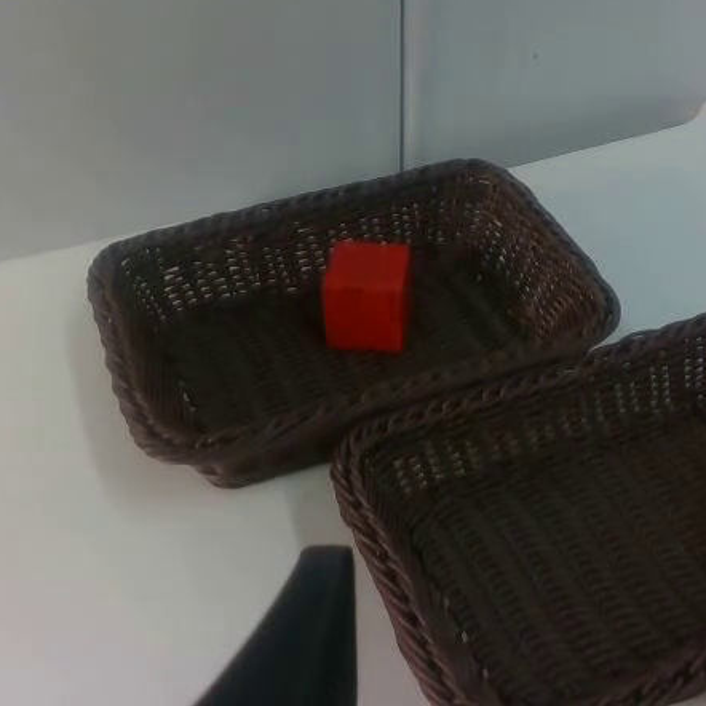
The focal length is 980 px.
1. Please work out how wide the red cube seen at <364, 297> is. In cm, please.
5.1
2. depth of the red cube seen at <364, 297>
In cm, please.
57.9
